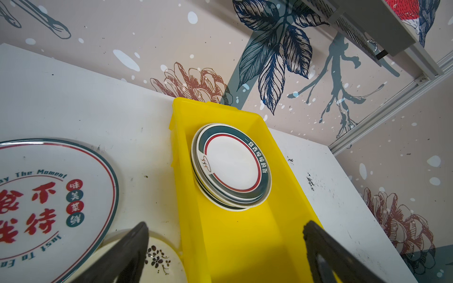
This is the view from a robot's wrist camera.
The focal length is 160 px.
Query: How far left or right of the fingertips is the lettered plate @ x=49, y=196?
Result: 246 millimetres to the left
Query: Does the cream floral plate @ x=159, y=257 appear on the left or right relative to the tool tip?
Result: left
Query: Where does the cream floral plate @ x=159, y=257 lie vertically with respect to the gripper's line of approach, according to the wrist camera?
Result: 161 millimetres down
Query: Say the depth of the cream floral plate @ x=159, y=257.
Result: 232 millimetres
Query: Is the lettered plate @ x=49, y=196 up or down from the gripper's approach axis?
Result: down
